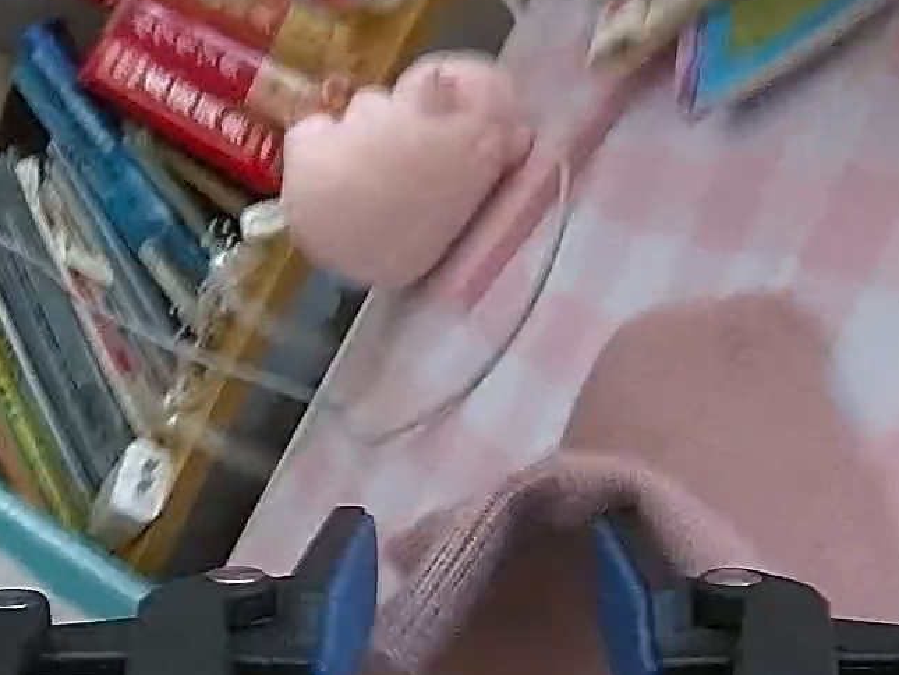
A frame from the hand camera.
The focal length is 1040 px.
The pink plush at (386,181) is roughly 73mm across.
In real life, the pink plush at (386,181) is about 108mm long.
